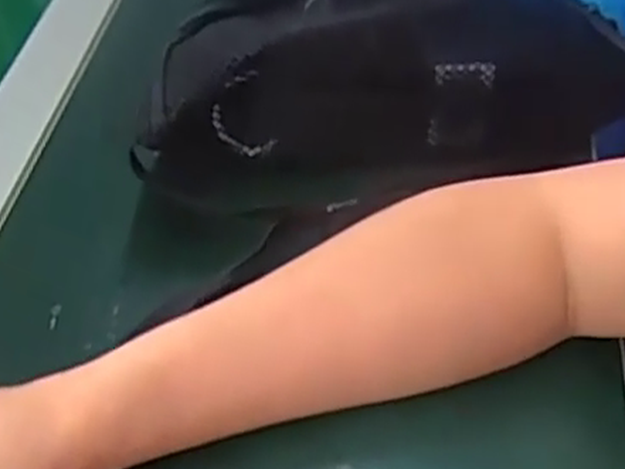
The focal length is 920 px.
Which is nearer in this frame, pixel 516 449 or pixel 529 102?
pixel 516 449

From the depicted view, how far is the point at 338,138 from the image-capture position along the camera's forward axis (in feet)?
1.550

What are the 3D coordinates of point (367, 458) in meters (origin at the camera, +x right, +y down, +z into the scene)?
(0.022, 0.090, 0.367)

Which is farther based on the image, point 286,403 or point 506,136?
point 506,136

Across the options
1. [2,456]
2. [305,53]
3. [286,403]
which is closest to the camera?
[2,456]

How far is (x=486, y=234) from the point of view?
0.370 meters

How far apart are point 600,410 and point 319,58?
0.211 meters

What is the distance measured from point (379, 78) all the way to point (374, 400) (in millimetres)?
169

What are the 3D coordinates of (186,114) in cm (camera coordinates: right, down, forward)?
(-6.3, -6.0, 46.0)

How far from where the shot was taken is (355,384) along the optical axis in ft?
1.214

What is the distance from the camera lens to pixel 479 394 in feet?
1.267

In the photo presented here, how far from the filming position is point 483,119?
1.564 feet

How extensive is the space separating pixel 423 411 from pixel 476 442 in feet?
0.082

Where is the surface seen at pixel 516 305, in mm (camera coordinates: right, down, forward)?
(84, 29, 375)

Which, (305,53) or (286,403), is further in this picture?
(305,53)

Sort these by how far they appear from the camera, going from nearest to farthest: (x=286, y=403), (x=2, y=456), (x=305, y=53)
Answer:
(x=2, y=456)
(x=286, y=403)
(x=305, y=53)

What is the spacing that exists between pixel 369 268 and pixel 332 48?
14.3 centimetres

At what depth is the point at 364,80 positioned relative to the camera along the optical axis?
461mm

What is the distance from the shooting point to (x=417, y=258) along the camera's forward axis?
362 millimetres

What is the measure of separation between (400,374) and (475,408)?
3.7cm

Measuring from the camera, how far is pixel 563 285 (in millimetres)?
376

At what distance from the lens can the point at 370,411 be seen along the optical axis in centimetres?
37.7

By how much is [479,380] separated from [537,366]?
0.027 m
